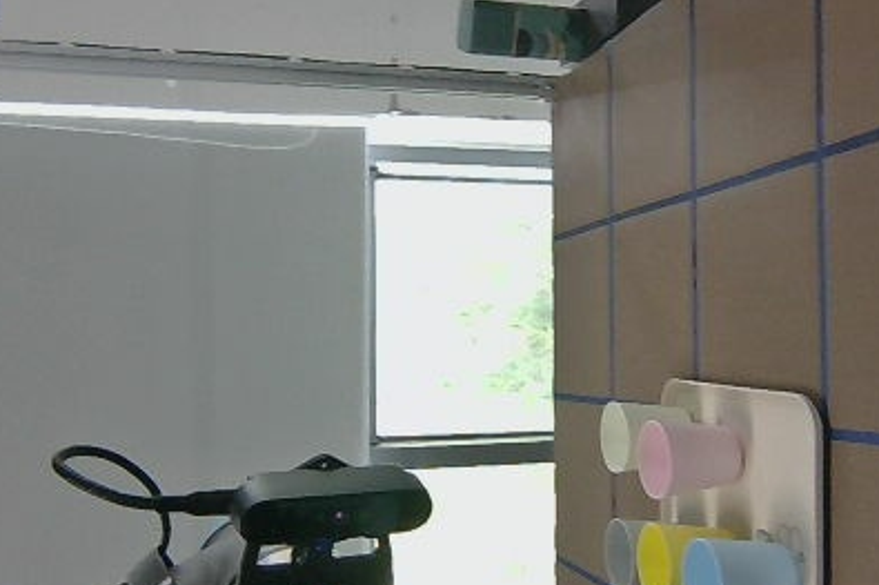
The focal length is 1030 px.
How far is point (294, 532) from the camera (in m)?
0.441
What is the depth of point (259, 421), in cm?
241.3
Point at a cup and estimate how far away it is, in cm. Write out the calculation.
Position in the image: (733, 577)
Edges: (684, 582), (800, 582)
Apparent span = 800 − 684 = 116 px
Physical span ≈ 10.0 cm
Depth = focal length × physical span ÷ apparent span = 1030 × 10.0 ÷ 116 = 88.8 cm
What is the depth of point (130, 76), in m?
1.343
